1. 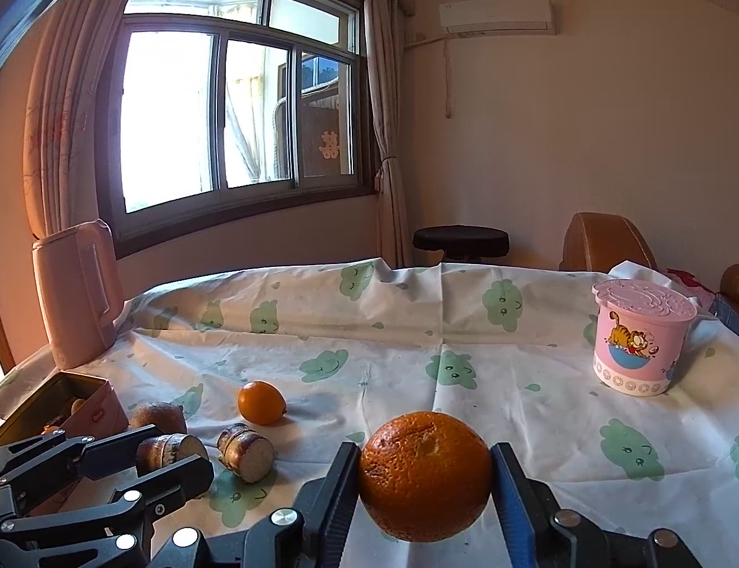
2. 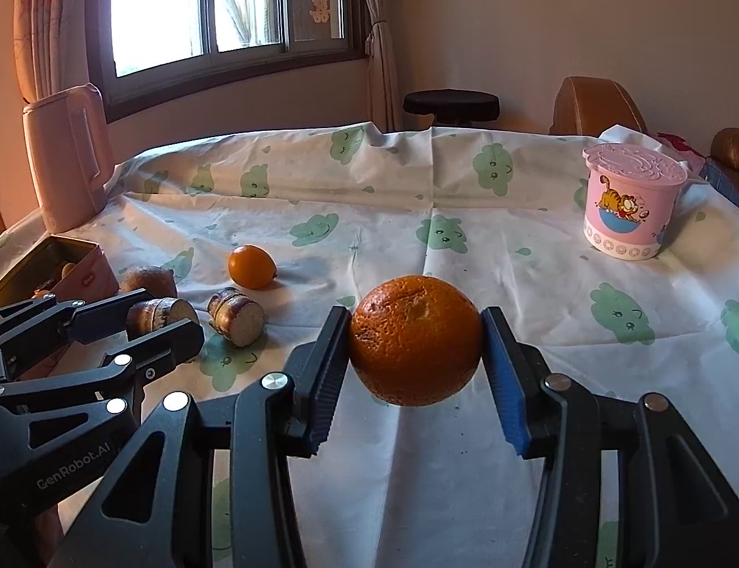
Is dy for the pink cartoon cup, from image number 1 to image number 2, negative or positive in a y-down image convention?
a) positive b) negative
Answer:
b
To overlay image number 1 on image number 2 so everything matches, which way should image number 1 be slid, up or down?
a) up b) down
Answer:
a
